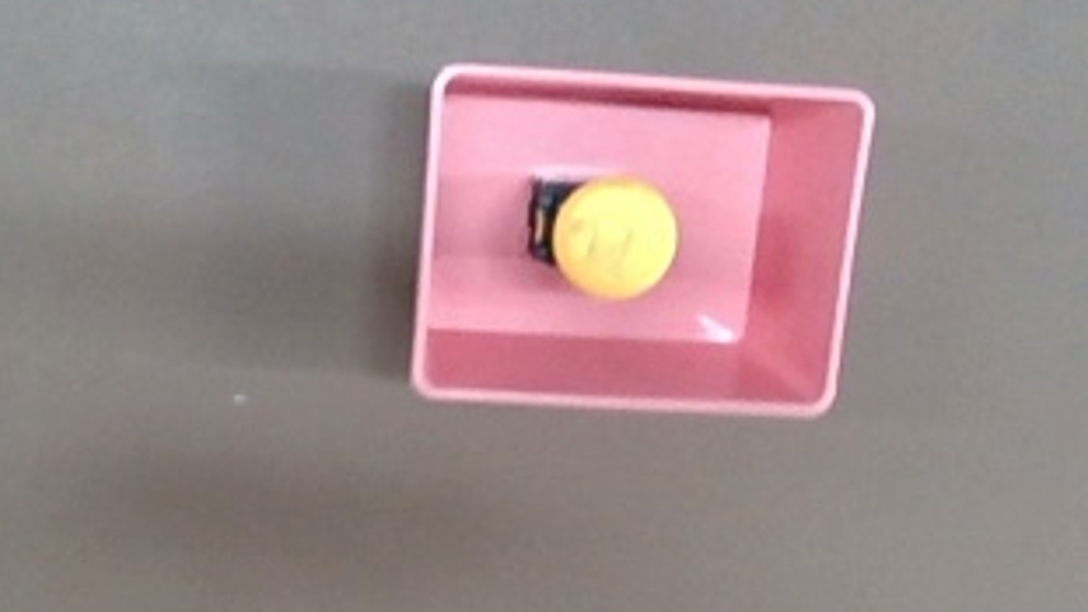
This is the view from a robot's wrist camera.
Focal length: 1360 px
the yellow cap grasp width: 3.8 cm
